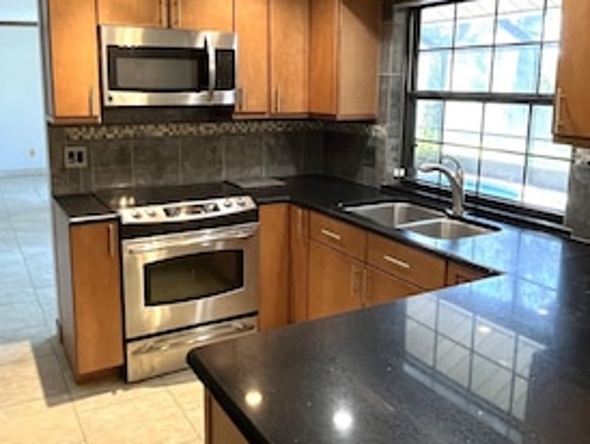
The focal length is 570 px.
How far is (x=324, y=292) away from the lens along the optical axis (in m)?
3.10

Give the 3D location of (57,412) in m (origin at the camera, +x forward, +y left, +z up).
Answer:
(2.75, 1.13, -0.89)

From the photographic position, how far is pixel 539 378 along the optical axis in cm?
128

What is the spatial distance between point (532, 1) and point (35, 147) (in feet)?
26.8

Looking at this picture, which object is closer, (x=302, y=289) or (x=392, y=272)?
(x=392, y=272)

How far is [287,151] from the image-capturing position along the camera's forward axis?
12.9 ft

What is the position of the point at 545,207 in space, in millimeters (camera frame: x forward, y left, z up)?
(2770, -1197, 80)

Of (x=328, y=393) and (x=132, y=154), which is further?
(x=132, y=154)

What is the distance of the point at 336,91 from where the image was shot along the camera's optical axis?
11.1 feet

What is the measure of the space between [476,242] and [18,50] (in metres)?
8.18

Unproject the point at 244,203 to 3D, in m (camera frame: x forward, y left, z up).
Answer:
(3.08, 0.28, 0.11)

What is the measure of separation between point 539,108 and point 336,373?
2.03 meters

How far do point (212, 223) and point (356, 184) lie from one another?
1141 millimetres

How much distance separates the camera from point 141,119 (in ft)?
10.9

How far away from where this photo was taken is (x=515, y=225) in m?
2.78

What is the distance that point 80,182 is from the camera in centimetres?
328

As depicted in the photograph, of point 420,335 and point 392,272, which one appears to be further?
point 392,272

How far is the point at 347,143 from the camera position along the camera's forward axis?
381 centimetres

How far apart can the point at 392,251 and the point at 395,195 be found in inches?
32.9

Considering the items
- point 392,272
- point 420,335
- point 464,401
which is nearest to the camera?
point 464,401

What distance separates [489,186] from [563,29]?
108 cm

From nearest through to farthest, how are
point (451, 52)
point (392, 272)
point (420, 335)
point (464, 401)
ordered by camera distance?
point (464, 401) < point (420, 335) < point (392, 272) < point (451, 52)

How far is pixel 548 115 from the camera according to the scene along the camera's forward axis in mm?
2719
